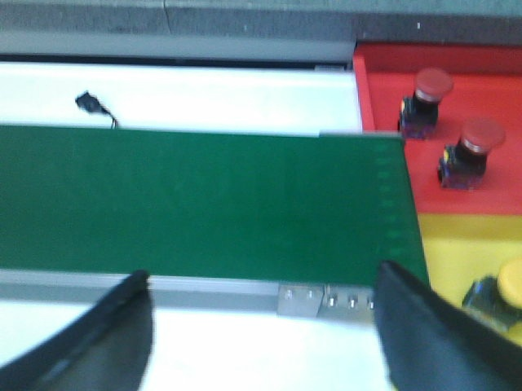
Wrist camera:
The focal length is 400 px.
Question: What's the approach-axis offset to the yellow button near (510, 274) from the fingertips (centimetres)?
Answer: Approximately 15.2 centimetres.

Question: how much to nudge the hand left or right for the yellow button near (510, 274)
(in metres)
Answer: Looks like 0.176 metres right.

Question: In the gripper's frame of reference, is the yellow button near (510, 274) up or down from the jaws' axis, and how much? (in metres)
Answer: You'd move 0.090 metres down.

